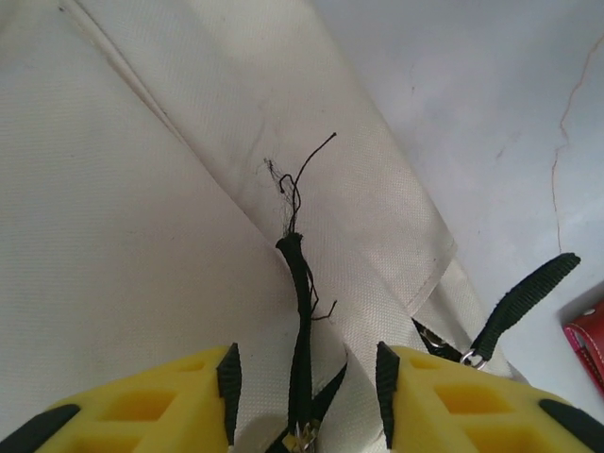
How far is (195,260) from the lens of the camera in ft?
0.474

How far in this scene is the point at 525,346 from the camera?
214 millimetres

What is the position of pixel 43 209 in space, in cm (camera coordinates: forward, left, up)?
(13.8, 9.7, 0.5)

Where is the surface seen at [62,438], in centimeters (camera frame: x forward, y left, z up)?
(5.5, 3.6, -3.2)

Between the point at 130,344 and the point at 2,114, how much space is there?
0.096 m

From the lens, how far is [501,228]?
0.209m

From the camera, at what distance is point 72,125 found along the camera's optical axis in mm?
138

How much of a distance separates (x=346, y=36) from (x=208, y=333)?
6.34 inches

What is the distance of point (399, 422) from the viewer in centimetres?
7.4

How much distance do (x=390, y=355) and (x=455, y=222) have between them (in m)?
0.143

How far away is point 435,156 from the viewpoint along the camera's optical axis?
202 millimetres

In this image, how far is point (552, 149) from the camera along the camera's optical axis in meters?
0.211

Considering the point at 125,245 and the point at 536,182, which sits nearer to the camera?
the point at 125,245

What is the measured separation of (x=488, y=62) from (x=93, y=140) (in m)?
0.201

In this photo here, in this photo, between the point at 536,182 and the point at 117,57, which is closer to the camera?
the point at 117,57

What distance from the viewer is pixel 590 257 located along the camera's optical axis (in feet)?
0.711

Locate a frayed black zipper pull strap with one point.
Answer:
(300, 302)

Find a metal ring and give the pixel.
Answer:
[473,360]

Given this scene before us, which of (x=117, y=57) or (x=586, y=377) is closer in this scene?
(x=117, y=57)
